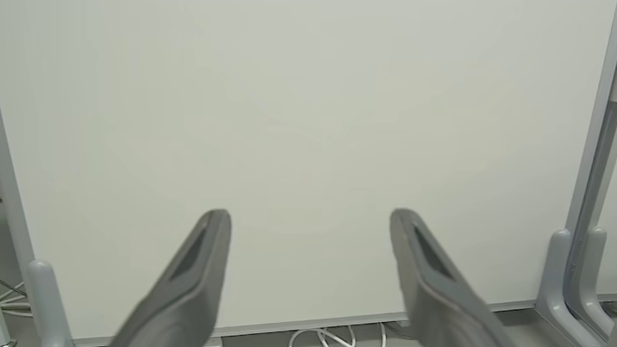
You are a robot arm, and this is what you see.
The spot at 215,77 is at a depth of 64.3 centimetres.
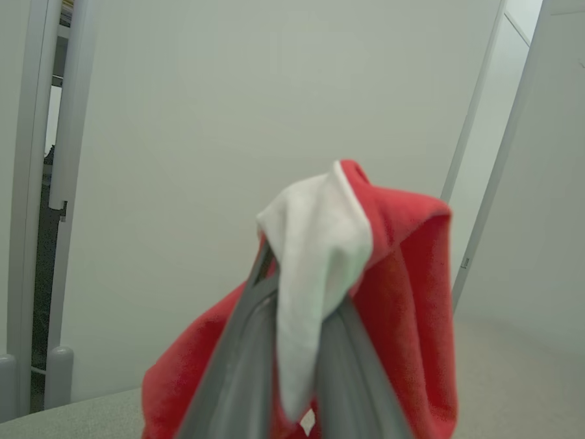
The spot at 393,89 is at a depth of 79.0 centimetres.
